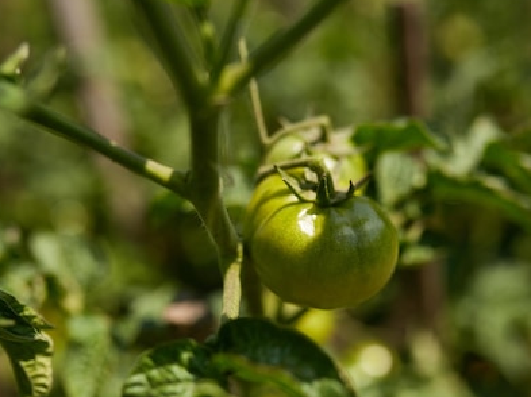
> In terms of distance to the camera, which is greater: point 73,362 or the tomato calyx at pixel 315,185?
point 73,362
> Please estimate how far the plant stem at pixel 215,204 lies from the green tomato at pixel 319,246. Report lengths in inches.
about 1.5 inches
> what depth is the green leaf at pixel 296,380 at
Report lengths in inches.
about 15.4 inches
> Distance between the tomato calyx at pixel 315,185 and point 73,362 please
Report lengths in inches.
about 5.5 inches
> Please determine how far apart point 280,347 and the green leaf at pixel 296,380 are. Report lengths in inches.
about 0.5 inches
